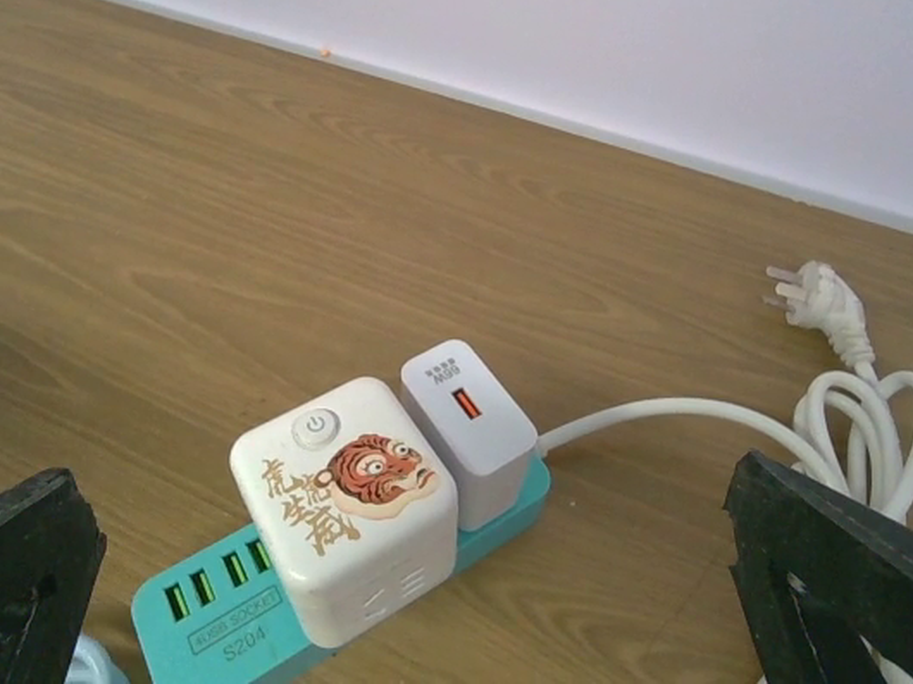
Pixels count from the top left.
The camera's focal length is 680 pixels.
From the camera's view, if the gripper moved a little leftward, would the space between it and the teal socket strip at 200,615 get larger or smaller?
smaller

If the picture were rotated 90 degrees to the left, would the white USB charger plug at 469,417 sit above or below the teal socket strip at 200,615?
above

